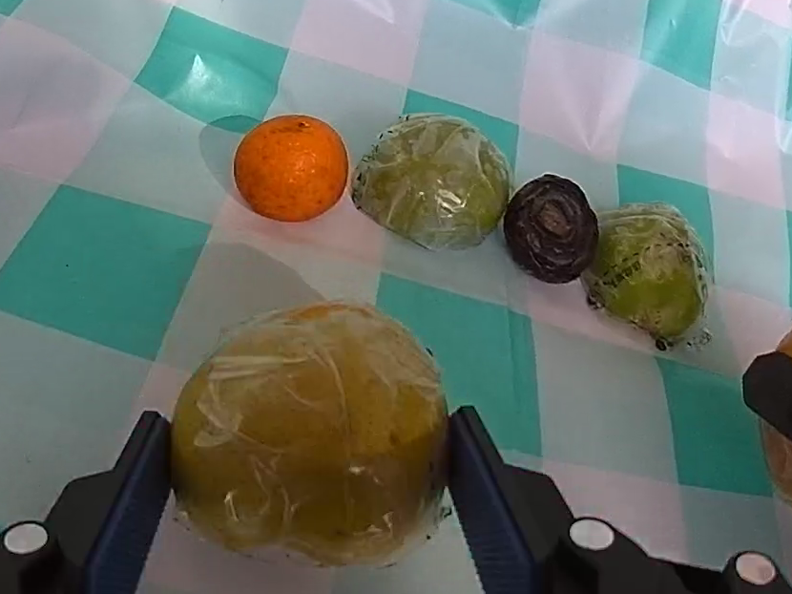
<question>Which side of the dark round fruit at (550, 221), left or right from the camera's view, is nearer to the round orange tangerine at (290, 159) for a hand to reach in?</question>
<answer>left</answer>
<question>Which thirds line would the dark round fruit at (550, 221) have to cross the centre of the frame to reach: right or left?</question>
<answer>left</answer>
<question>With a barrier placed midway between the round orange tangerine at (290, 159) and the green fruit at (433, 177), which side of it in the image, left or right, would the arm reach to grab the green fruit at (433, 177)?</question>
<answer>right</answer>
